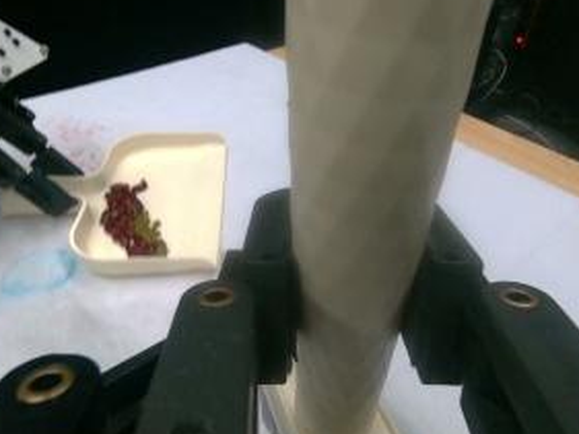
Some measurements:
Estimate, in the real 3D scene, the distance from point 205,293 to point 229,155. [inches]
14.9

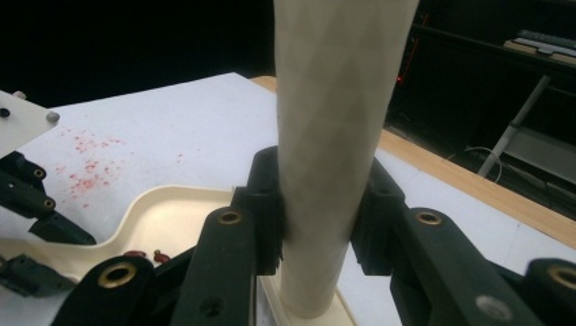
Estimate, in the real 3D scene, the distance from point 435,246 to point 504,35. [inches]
70.3

